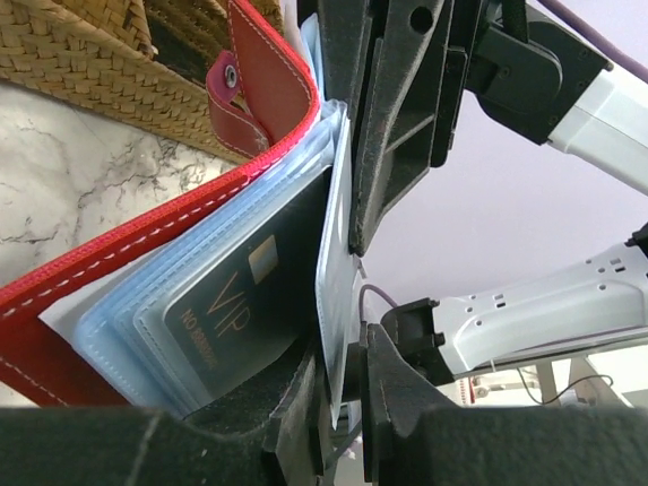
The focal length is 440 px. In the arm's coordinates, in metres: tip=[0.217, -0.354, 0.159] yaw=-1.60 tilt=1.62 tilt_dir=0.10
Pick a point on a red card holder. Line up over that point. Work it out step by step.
Red card holder: pixel (41, 366)
Where the gripper would land: (18, 413)
Gap right in the picture ≈ -0.064 m, after correcting for the viewing angle (in raw pixels, the point is right of the landing spot)
Gap up in the picture ≈ -0.049 m, after correcting for the viewing angle (in raw pixels, the point is above the landing spot)
Picture right, in the arm's axes = (cos(yaw), sin(yaw)) = (cos(-1.60), sin(-1.60)) = (-0.029, -1.000)
Picture up, in the arm's axes = (-sin(yaw), cos(yaw)) = (1.000, -0.029)
Move = gap right × picture right + gap up × picture up = -0.064 × (-0.029, -1.000) + (-0.049) × (1.000, -0.029) = (-0.047, 0.065) m
Goal = tip + move = (0.217, -0.354) + (-0.047, 0.065) = (0.170, -0.289) m
Distance to move = √((-0.047)² + 0.065²) = 0.080 m
Lined up already (within 0.02 m)? 0.080 ≥ 0.02, so no
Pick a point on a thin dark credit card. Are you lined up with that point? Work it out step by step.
Thin dark credit card: pixel (247, 310)
Where the gripper would land: (18, 413)
Gap right in the picture ≈ -0.043 m, after correcting for the viewing angle (in raw pixels, the point is right of the landing spot)
Gap up in the picture ≈ -0.025 m, after correcting for the viewing angle (in raw pixels, the point is above the landing spot)
Picture right, in the arm's axes = (cos(yaw), sin(yaw)) = (cos(-1.60), sin(-1.60)) = (-0.029, -1.000)
Picture up, in the arm's axes = (-sin(yaw), cos(yaw)) = (1.000, -0.029)
Move = gap right × picture right + gap up × picture up = -0.043 × (-0.029, -1.000) + (-0.025) × (1.000, -0.029) = (-0.024, 0.044) m
Goal = tip + move = (0.217, -0.354) + (-0.024, 0.044) = (0.193, -0.310) m
Distance to move = √((-0.024)² + 0.044²) = 0.050 m
Lined up (within 0.02 m)? 0.050 ≥ 0.02, so no
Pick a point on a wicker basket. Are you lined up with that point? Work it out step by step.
Wicker basket: pixel (86, 53)
Where the gripper would land: (18, 413)
Gap right in the picture ≈ -0.094 m, after correcting for the viewing angle (in raw pixels, the point is right of the landing spot)
Gap up in the picture ≈ 0.121 m
Picture right, in the arm's axes = (cos(yaw), sin(yaw)) = (cos(-1.60), sin(-1.60)) = (-0.029, -1.000)
Picture up, in the arm's axes = (-sin(yaw), cos(yaw)) = (1.000, -0.029)
Move = gap right × picture right + gap up × picture up = -0.094 × (-0.029, -1.000) + 0.121 × (1.000, -0.029) = (0.124, 0.090) m
Goal = tip + move = (0.217, -0.354) + (0.124, 0.090) = (0.341, -0.264) m
Distance to move = √(0.124² + 0.090²) = 0.153 m
Lined up (within 0.02 m)? 0.153 ≥ 0.02, so no
